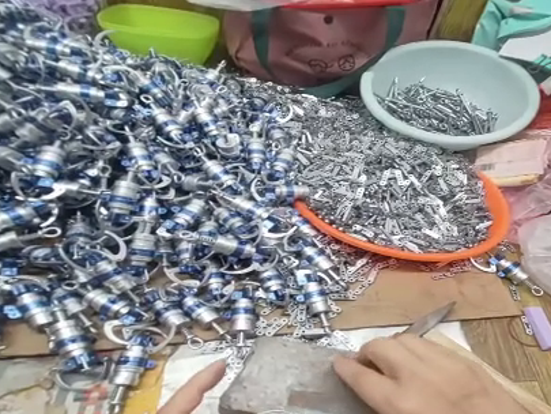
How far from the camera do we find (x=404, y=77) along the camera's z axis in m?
0.613

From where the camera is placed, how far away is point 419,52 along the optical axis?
1.956 ft

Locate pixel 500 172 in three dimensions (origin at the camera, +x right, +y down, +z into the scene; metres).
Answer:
(0.278, -0.057, 0.490)

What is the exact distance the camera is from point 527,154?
476 mm

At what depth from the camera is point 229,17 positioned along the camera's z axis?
2.118ft

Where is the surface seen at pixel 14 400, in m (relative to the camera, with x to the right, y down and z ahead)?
(-0.172, 0.176, 0.321)

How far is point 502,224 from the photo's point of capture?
0.433 meters

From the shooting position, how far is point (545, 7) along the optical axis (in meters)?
0.544

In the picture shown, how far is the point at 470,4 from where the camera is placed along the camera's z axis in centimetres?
58.8

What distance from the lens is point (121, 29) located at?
697 millimetres

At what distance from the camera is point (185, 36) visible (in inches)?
26.94

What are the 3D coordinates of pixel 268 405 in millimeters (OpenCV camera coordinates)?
(-3, 161, 254)
